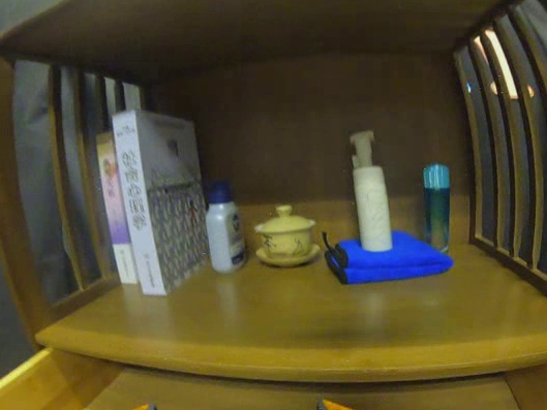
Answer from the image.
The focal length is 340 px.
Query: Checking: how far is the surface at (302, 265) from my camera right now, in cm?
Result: ~43.2 cm
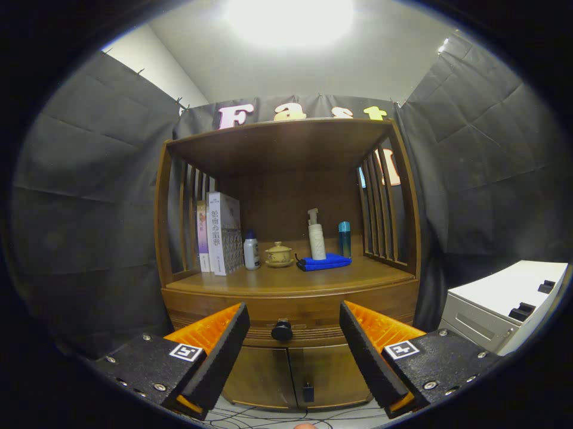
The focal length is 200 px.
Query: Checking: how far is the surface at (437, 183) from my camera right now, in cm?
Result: ~89.6 cm
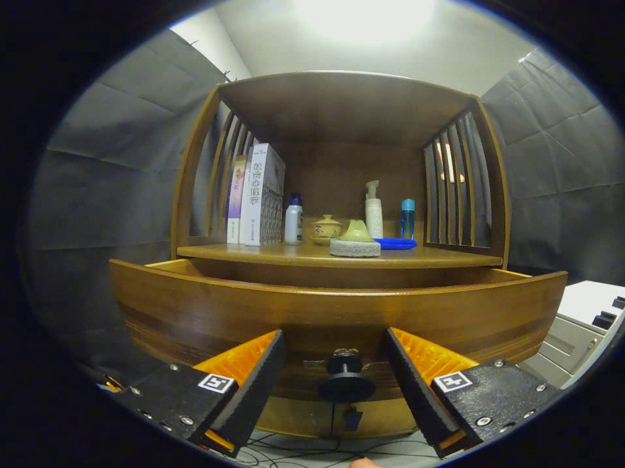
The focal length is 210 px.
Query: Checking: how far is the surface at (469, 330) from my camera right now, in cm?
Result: ~12.6 cm
